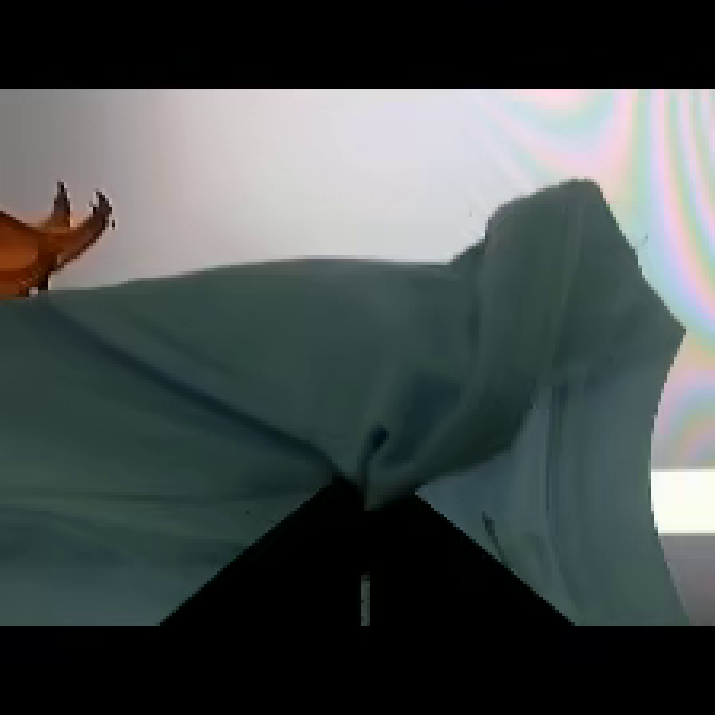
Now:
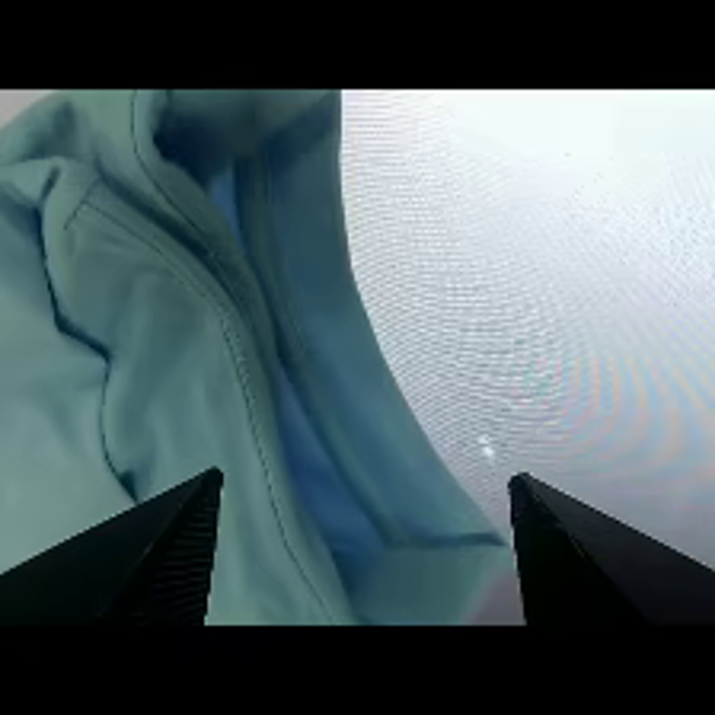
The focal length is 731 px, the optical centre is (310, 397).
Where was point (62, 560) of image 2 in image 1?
on the gripper
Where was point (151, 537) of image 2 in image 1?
on the gripper
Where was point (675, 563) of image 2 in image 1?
on the gripper
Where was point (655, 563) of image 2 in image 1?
on the gripper
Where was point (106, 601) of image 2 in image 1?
on the gripper
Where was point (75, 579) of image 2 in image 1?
on the gripper
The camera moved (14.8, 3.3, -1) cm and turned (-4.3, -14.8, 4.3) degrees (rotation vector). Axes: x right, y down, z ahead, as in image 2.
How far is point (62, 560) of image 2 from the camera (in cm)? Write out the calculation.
In image 1: it moves with the camera, so can't triangulate
Depth by eye ≈ 12.4 cm
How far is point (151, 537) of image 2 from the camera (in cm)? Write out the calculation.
In image 1: it moves with the camera, so can't triangulate
Depth by eye ≈ 13.9 cm
